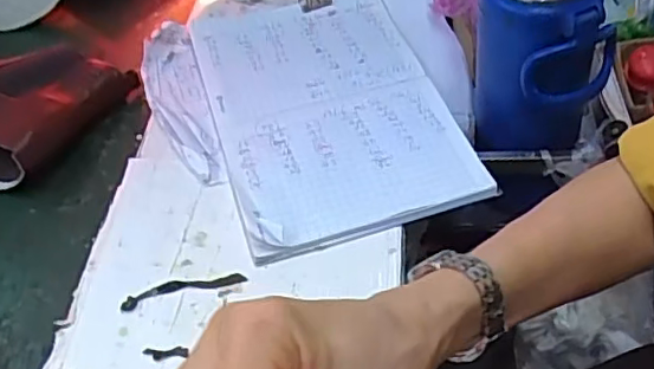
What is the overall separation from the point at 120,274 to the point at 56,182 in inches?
6.77

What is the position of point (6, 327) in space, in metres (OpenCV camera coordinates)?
(-0.247, 0.111, 0.559)

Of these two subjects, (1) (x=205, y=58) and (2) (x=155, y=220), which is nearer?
(2) (x=155, y=220)

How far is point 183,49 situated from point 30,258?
255 millimetres

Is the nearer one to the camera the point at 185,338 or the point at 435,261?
the point at 435,261

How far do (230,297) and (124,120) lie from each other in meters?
0.28

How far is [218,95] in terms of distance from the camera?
2.184 feet

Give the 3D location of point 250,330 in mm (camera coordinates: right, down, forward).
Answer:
(-26, 51, 243)

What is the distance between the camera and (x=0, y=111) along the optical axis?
671 mm

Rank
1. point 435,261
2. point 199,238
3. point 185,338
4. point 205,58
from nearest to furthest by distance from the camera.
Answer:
point 435,261 → point 185,338 → point 199,238 → point 205,58

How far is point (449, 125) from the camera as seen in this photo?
61.9cm

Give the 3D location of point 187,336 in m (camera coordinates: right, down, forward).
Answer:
(-0.098, 0.108, 0.498)

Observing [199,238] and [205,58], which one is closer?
[199,238]

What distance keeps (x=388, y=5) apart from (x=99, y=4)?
0.37 m

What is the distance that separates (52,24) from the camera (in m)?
0.89

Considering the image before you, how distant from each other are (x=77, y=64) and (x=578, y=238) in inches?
20.64

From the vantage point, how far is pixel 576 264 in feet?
1.14

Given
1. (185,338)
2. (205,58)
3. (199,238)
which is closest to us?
(185,338)

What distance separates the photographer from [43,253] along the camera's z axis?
605 millimetres

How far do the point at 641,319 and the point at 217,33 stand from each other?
1.669 feet

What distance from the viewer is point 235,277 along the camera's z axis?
1.730 ft

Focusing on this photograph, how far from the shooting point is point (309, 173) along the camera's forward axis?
58.6cm

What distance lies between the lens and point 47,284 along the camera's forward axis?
1.906ft
